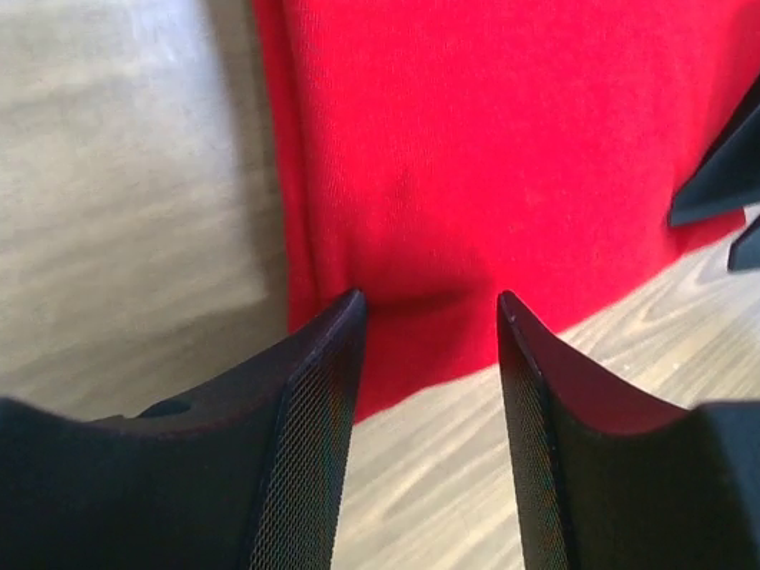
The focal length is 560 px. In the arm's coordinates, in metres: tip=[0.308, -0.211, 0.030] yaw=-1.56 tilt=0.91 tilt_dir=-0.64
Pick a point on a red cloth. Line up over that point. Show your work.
Red cloth: at (505, 62)
Spot straight below the gripper: (403, 284)
Gap right in the image ≈ 0.034 m
Gap up in the image ≈ 0.062 m
Image right, in the arm's axes = (cos(yaw), sin(yaw)) = (cos(-1.56), sin(-1.56)) = (0.011, -1.000)
Image up, in the arm's axes = (-sin(yaw), cos(yaw)) = (1.000, 0.011)
Move = gap right × image right + gap up × image up = 0.034 × (0.011, -1.000) + 0.062 × (1.000, 0.011) = (0.062, -0.033) m
Goal = tip + move = (0.308, -0.211) + (0.062, -0.033) = (0.370, -0.244) m
Distance to move = √(0.062² + (-0.033)²) = 0.070 m
Lined up already (within 0.02 m)? 0.070 ≥ 0.02, so no
